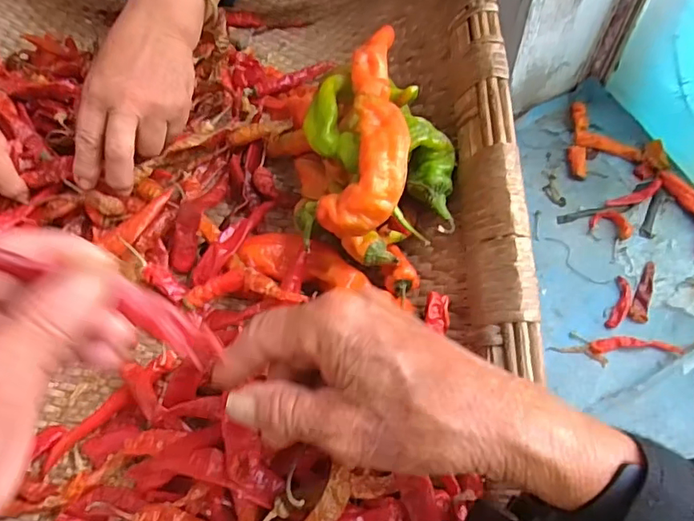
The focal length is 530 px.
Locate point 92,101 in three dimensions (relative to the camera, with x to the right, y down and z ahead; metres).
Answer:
(-0.179, -0.112, 0.374)

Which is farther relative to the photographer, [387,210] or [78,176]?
[78,176]

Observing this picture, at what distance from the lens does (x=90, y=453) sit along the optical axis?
1.104 ft

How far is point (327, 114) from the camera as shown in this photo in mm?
352

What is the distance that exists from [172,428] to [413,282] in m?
0.176

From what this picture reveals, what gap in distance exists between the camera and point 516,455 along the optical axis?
184 mm

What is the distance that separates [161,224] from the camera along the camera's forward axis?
1.298 ft

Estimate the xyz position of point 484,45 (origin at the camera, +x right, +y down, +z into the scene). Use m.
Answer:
(0.097, -0.151, 0.373)

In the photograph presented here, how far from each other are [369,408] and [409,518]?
10.3 cm

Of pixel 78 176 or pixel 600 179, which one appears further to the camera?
pixel 600 179

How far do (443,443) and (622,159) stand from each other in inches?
36.46

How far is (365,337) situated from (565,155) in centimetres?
86.6

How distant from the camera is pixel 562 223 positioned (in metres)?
0.880

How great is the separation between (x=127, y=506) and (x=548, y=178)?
2.732 feet

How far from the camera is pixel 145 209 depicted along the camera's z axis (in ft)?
1.291

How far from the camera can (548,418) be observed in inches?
7.36

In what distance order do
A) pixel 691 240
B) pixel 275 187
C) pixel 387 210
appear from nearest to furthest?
pixel 387 210, pixel 275 187, pixel 691 240

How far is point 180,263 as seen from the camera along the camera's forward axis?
400mm

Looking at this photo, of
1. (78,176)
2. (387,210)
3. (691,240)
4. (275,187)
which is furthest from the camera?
(691,240)

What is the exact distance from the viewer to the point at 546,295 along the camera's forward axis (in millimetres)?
797

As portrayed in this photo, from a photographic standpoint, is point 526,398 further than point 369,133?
No

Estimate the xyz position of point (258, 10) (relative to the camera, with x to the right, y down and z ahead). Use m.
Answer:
(-0.091, -0.257, 0.544)

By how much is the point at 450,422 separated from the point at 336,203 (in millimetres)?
165
